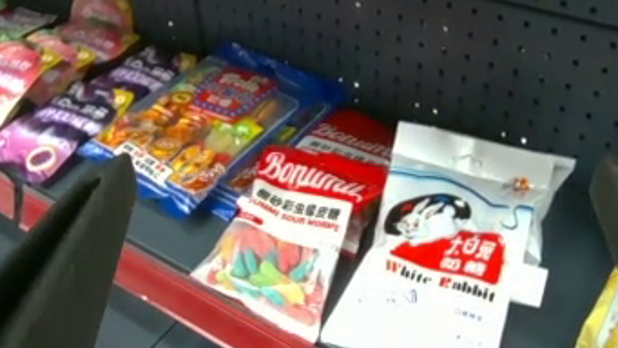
Input: Which has the larger depth value, pixel (569, 51) or pixel (37, 283)?
Output: pixel (569, 51)
Input: Please report the distance between the lens and pixel (303, 142). [centimeters] Leave out the unit.
Output: 62.6
Input: At what distance from the camera does pixel (66, 162) appear, in centimeters? Leave out the unit.
Output: 62.6
Input: How far does the camera sit from pixel (35, 113), in centimeters? Leave out the unit.
Output: 69.6
Input: Please tell me the depth of pixel (222, 191) as seen from the camera. [centimeters] Leave out the unit.
Output: 57.9
